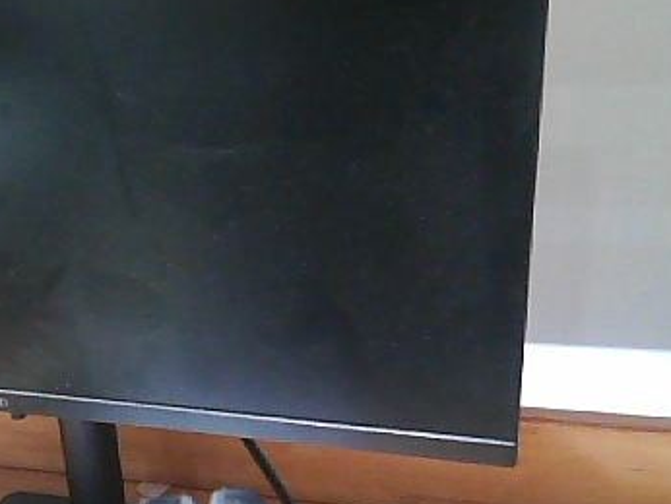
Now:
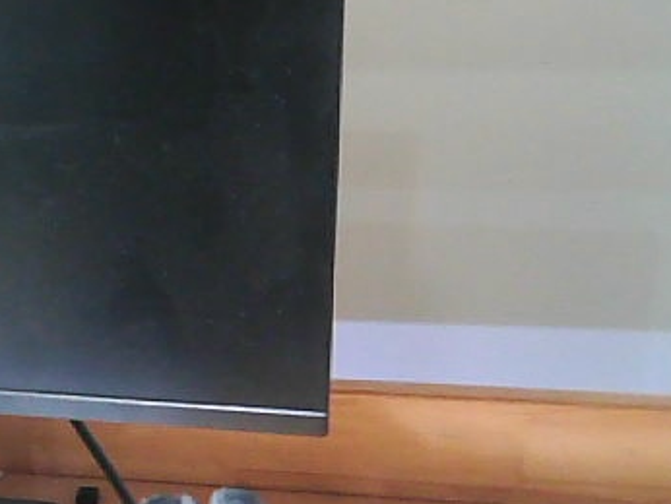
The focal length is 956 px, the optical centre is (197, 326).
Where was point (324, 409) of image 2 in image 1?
[513, 439]
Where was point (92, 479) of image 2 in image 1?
hidden
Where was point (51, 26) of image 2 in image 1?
[241, 49]
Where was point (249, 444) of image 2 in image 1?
[420, 470]
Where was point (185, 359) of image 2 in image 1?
[365, 381]
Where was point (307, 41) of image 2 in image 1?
[505, 57]
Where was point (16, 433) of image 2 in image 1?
[184, 449]
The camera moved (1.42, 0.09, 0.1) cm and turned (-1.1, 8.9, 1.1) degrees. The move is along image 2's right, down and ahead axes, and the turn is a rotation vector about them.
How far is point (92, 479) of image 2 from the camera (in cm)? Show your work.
Match in image 1: hidden, so can't triangulate
Depth by eye ≈ 69.6 cm
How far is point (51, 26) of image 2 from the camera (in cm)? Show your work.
Match in image 1: (241, 49)
Lens distortion: small
With the camera's turn undone = (241, 49) rotated by (1.1, -8.9, -1.1) degrees = (86, 28)
Shift in x = 86 - 51 = 35 px
Pixels from centre = 86 - 197 = -111 px
Depth = (focal length × move right - pixels from centre × move ahead) / shift = (956 × 1.42 - (-111) × 0.1) / 35 = (1357.52 - (-11.1)) / 35 = 1368.62 / 35 = 39.1 cm
